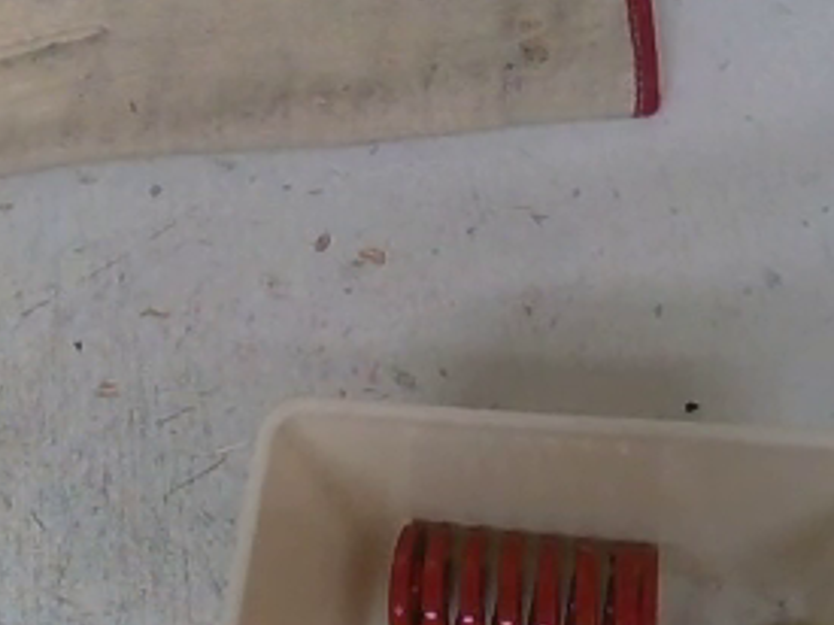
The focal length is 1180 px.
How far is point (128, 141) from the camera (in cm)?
33.0
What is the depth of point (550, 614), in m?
0.225
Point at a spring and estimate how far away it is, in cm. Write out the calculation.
Location: (486, 605)
Edge pixels: (389, 594), (657, 623)
Span in the image = √((657 - 389)² + (623 - 594)²) = 270 px
Real span ≈ 5.1 cm
Depth = focal length × real span / span in the image = 1180 × 5.1 / 270 = 22.3 cm
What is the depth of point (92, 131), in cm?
33.2
